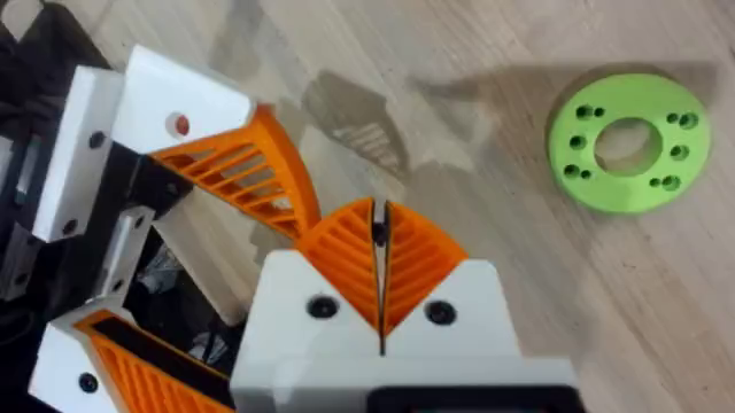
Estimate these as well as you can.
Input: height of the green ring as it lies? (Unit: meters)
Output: 0.02 meters.
